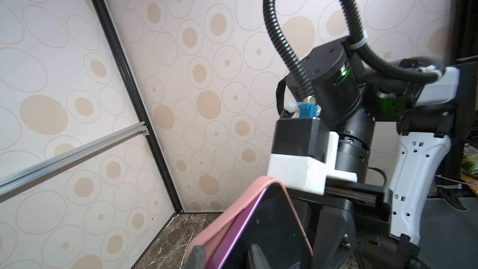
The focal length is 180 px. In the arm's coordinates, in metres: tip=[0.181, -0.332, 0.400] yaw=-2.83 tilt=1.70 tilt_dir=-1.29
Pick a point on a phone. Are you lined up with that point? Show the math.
Phone: pixel (274, 236)
Spot straight below the gripper: (224, 256)
Gap right in the image ~ 0.029 m
Gap up in the image ~ 0.016 m
Image right, in the arm's axes = (cos(yaw), sin(yaw)) = (cos(-2.83), sin(-2.83)) = (-0.952, -0.307)
Image up, in the arm's axes = (-sin(yaw), cos(yaw)) = (0.307, -0.952)
Move = gap right * image right + gap up * image up = 0.029 * (-0.952, -0.307) + 0.016 * (0.307, -0.952) = (-0.023, -0.024) m
New position = tip + move = (0.181, -0.332) + (-0.023, -0.024) = (0.158, -0.356) m
Length of the move = sqrt((-0.023)**2 + (-0.024)**2) = 0.033 m
Lined up (within 0.02 m)? 0.033 >= 0.02, so no
